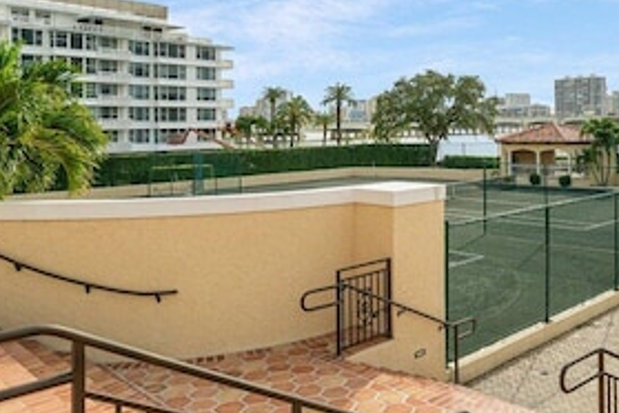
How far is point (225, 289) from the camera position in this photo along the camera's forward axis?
830 centimetres

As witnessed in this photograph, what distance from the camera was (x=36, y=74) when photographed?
1325 centimetres

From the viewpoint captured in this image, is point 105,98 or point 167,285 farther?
point 105,98

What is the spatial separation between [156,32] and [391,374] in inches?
2320

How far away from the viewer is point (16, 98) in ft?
38.1

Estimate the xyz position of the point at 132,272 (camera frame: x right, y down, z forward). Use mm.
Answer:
(-1908, 675, 8121)

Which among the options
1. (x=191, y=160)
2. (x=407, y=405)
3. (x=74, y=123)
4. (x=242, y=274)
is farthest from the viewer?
(x=191, y=160)

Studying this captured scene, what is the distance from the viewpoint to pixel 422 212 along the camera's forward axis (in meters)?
8.41

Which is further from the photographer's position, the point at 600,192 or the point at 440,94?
the point at 440,94

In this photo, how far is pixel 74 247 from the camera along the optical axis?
8081mm

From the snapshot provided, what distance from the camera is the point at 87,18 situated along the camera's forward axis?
6056 centimetres

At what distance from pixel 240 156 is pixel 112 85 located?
26.6 meters

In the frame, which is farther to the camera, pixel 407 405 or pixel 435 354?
pixel 435 354

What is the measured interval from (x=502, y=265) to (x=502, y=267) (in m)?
0.28

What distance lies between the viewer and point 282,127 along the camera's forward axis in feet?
230

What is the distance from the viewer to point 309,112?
72.4 meters

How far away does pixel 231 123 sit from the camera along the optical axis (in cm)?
7354

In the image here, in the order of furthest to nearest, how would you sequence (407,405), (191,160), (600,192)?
1. (191,160)
2. (600,192)
3. (407,405)

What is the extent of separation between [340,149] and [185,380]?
35.4 metres

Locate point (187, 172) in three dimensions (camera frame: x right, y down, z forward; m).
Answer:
(-6.30, -2.07, 37.50)

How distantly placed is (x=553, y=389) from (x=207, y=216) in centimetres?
550

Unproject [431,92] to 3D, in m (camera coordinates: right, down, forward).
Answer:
(9.20, -8.57, 47.42)

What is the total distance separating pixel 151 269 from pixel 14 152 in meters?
5.48
